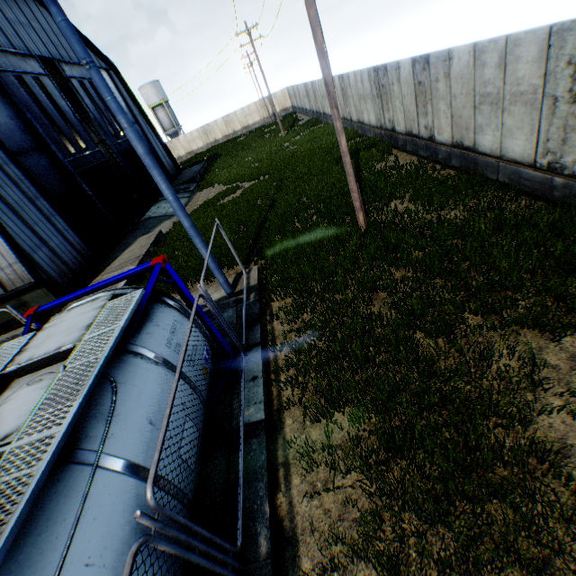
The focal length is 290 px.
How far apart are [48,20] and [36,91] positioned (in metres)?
9.02

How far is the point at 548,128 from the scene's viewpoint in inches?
266

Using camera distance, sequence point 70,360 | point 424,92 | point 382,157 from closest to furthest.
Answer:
point 70,360
point 424,92
point 382,157

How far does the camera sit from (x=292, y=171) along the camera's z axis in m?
18.2

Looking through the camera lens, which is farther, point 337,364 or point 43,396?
point 337,364

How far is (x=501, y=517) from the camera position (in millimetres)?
3287

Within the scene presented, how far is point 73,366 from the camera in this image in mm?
3492

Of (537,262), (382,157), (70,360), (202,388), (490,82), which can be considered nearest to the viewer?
(70,360)

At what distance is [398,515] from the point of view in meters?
3.57

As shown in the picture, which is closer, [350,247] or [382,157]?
[350,247]

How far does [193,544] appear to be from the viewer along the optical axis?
10.1ft

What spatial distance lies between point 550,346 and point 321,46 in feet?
25.6

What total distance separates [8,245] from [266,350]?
11730 millimetres

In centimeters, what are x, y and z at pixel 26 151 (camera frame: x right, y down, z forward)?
(-1353, -706, 1491)

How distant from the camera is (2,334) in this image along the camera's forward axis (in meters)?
12.8

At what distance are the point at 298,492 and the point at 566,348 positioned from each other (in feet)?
15.9

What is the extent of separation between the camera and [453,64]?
8969mm

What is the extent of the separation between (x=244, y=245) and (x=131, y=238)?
10494 mm

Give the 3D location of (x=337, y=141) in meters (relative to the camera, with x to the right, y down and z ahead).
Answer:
(3.47, -10.35, 20.38)

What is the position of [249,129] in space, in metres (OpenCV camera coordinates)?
(-6.76, -28.08, 50.91)

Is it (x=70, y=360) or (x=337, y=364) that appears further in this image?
(x=337, y=364)

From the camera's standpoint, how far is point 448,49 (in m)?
8.92

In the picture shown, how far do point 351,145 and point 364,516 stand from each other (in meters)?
18.7
